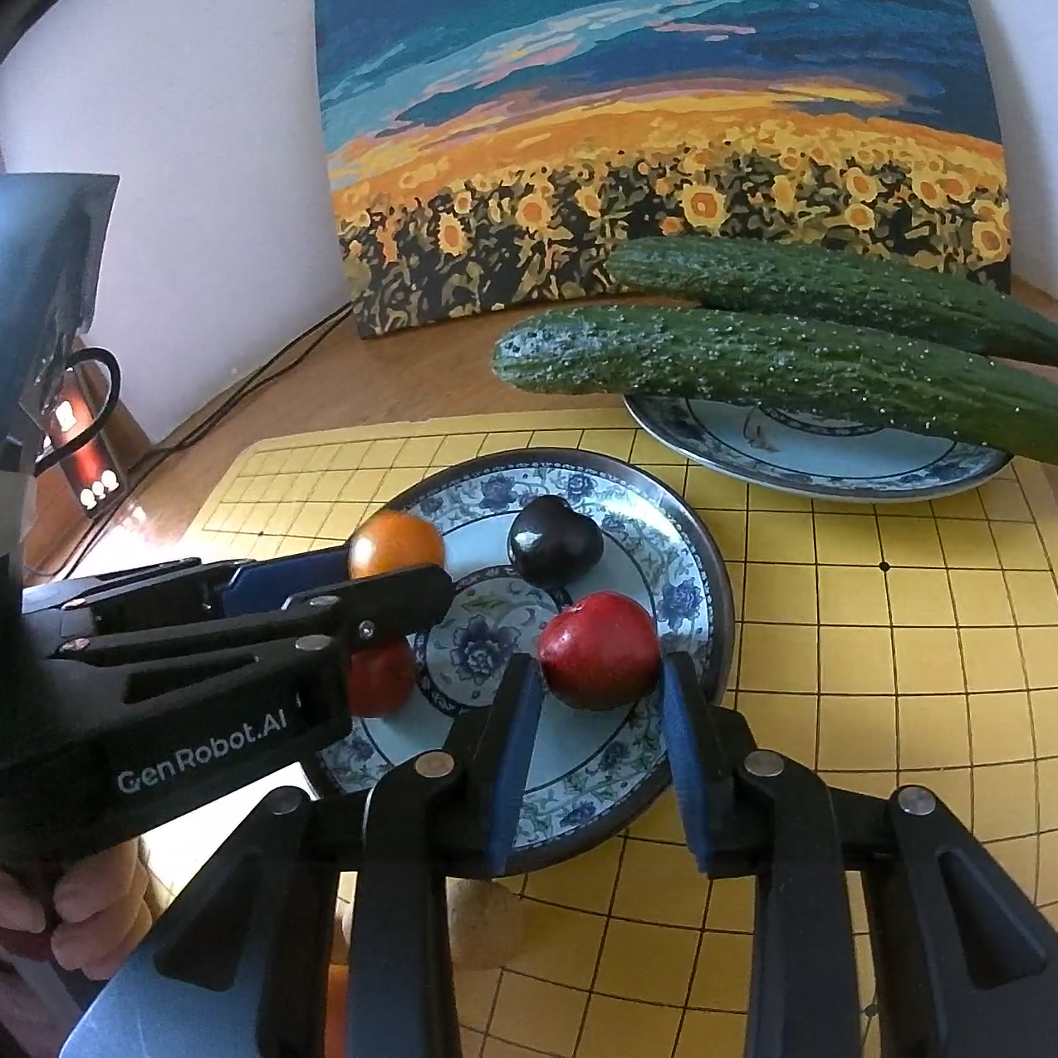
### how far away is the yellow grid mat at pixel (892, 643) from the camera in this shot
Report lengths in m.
0.135 m

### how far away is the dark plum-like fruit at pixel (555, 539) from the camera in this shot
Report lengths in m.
0.151 m

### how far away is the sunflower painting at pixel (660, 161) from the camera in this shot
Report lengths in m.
0.257 m

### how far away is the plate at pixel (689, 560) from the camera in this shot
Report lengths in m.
0.154 m

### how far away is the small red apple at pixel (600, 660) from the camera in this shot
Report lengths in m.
0.117 m

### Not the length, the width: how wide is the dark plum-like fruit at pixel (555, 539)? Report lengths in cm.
2.8 cm

